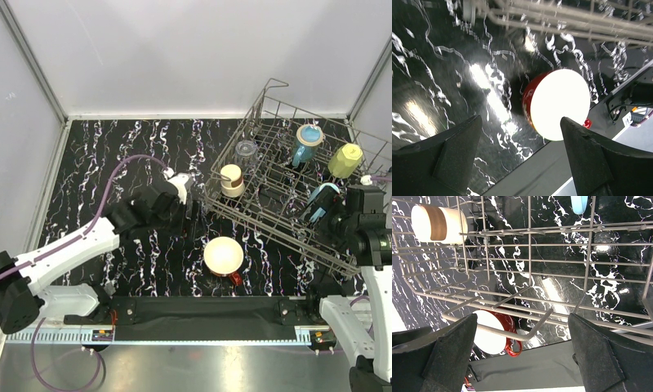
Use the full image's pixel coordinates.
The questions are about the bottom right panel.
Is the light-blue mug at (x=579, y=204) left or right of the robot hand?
Right.

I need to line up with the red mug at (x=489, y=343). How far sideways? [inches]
It's 3.1 in to the left.

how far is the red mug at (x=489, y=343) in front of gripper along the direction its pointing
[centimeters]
7.3 cm or so.

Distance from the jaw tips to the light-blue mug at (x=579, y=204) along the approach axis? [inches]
Roughly 6.0 in ahead of the tips.

